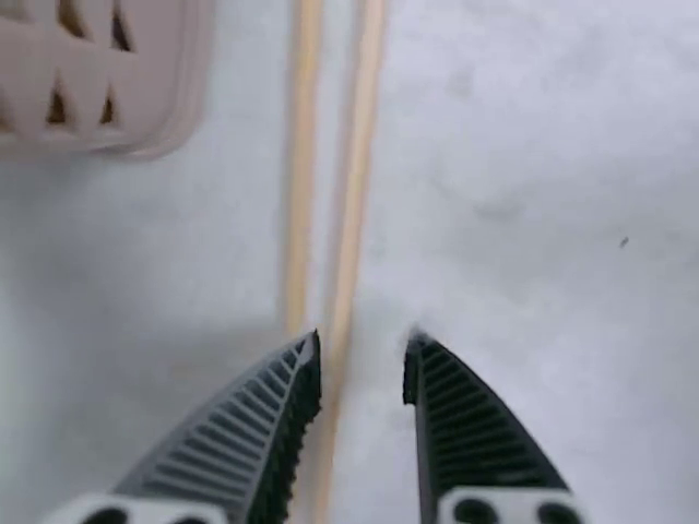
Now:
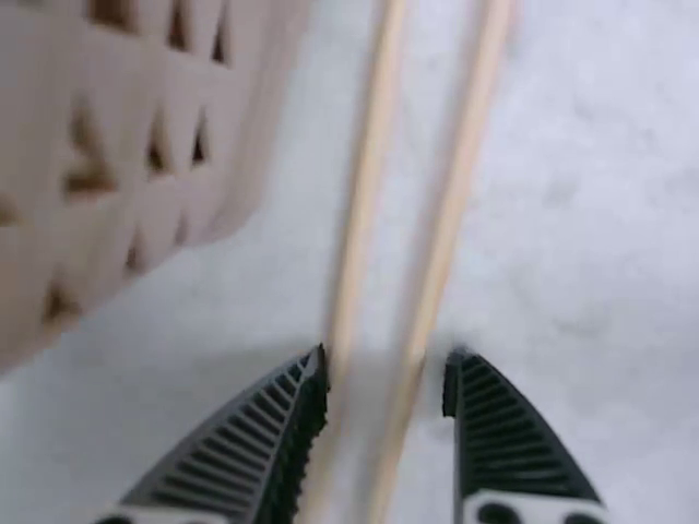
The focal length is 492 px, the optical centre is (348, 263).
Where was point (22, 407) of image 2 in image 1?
[29, 340]
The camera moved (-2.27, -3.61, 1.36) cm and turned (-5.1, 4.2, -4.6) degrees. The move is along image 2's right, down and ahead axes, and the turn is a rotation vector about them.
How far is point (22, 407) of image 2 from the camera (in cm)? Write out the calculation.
Match in image 1: (29, 340)
Lens distortion: small
Corrected for the turn = (29, 340) rotated by (5.1, -4.2, 4.6) degrees = (-26, 270)
Shift in y = 270 - 407 = -137 px
Pixels from centre = 270 - 263 = 7 px
Depth = (focal length × move down - pixels from centre × move ahead) / shift = (492 × (-3.61) - 7 × 1.36) / (-137) = (-1776.12 - 9.52) / (-137) = -1785.64 / (-137) = 13.0 cm
